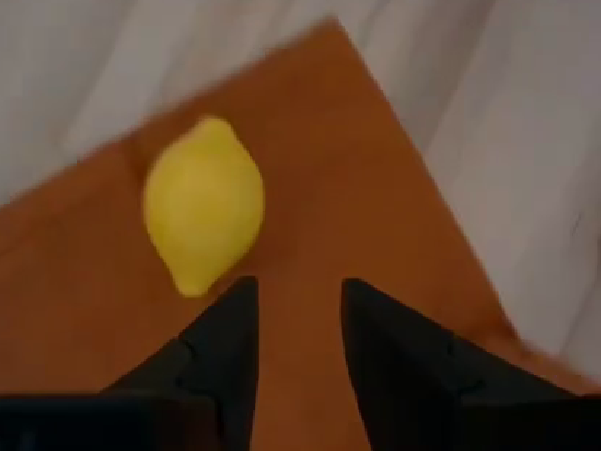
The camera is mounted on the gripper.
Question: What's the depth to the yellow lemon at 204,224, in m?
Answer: 0.154

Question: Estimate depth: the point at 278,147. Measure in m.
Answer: 0.197

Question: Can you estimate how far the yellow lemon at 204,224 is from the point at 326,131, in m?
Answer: 0.076

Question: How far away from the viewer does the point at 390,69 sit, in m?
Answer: 0.216

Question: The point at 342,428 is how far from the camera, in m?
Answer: 0.207

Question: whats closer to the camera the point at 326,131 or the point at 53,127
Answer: point at 53,127

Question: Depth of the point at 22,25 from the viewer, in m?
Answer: 0.168

